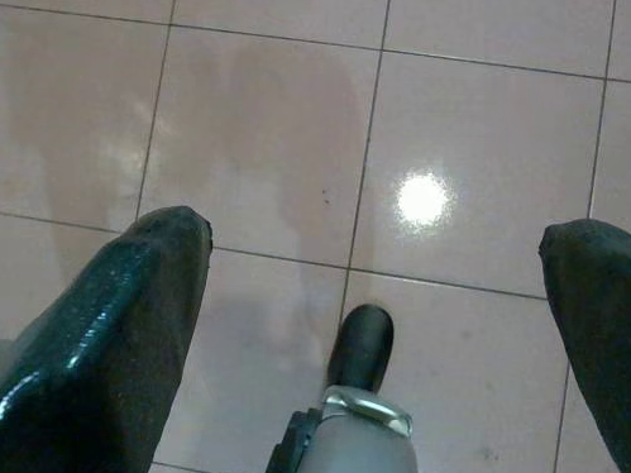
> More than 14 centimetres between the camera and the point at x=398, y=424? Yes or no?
Yes.
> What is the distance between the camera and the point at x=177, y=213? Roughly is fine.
9 centimetres.
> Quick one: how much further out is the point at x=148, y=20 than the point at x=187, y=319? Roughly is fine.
63 centimetres.
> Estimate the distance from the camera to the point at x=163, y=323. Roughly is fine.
8 centimetres.
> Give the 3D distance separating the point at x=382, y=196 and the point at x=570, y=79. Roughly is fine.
30 centimetres.
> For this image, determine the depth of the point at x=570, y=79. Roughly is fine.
66 centimetres.
